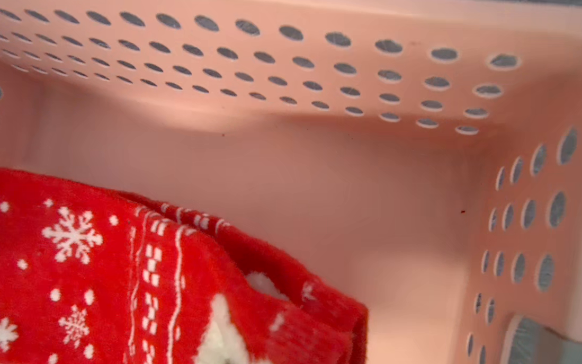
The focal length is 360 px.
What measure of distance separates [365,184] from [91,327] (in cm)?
14.2

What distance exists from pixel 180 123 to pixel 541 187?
0.535 ft

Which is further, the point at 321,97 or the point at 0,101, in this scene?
the point at 0,101

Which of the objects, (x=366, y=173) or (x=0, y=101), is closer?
(x=366, y=173)

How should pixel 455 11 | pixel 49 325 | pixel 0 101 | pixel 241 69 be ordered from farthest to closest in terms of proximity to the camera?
pixel 0 101
pixel 49 325
pixel 241 69
pixel 455 11

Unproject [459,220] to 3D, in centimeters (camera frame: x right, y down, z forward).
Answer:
(7.0, 1.5, 14.5)

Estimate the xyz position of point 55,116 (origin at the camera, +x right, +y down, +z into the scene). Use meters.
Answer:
(-0.142, -0.036, 0.222)

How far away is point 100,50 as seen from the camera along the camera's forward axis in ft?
0.54

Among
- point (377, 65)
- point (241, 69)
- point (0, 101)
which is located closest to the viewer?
point (377, 65)

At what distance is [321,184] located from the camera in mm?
165

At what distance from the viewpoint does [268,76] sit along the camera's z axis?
5.68 inches

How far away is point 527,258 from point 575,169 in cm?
2.6

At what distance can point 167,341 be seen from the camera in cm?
12.9

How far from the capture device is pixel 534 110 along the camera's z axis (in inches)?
4.27

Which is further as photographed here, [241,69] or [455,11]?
[241,69]

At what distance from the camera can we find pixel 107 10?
132 millimetres

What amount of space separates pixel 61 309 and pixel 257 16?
0.15 meters

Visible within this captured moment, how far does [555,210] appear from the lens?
92 mm

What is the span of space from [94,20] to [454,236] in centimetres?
16.0

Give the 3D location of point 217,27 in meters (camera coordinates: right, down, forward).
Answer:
(-0.024, -0.047, 0.123)

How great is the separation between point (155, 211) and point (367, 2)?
0.12 m

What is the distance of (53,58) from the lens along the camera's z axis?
0.603 ft

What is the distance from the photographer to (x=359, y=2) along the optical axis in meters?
0.10
